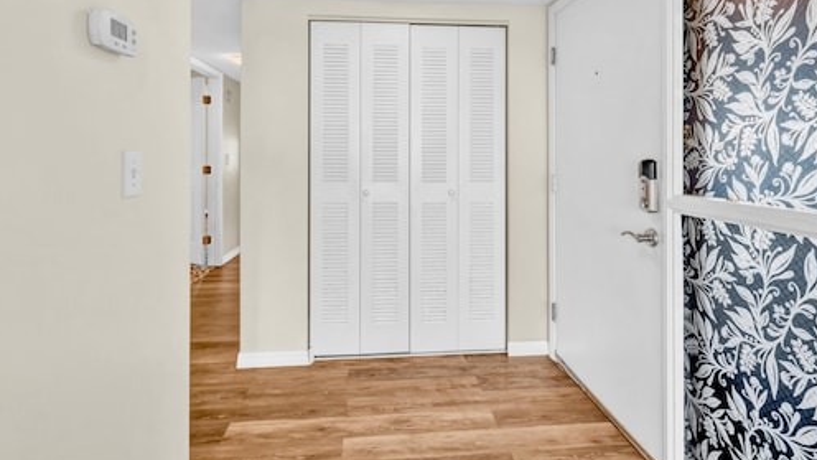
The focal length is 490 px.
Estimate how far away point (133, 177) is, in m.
1.357
